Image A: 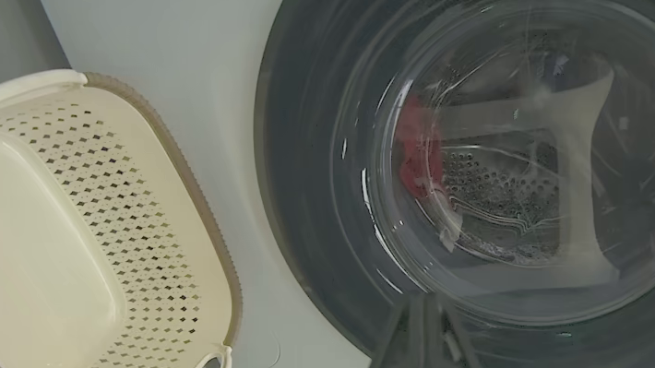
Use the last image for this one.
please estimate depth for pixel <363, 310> 41.3cm
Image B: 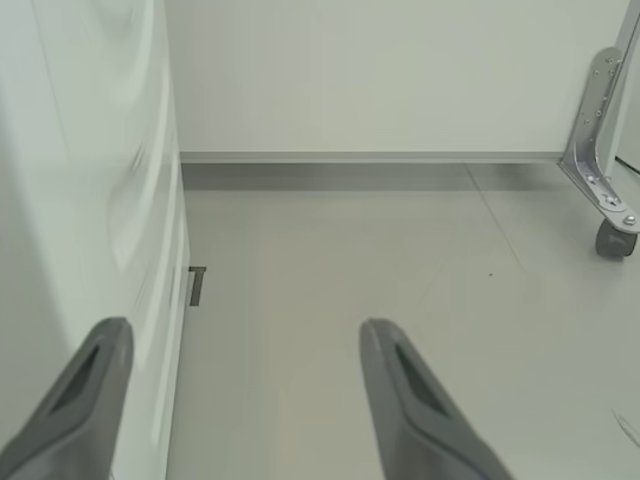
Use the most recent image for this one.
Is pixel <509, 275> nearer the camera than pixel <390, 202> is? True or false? True
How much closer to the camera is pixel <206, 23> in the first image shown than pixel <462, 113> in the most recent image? 47.0cm
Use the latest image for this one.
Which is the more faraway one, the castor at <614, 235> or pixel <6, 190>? The castor at <614, 235>
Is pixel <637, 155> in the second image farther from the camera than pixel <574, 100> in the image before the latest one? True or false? True
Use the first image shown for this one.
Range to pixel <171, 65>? 40.0cm
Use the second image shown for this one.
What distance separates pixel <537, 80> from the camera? 83.5cm
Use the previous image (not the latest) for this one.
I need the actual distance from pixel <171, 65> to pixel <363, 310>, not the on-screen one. 26.0cm
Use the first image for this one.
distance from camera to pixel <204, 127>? 41.0cm
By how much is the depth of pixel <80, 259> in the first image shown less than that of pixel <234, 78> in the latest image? 32.8cm
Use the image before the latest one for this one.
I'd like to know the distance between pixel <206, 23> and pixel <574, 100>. 28.5cm
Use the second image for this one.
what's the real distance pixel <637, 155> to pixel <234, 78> 69.3cm
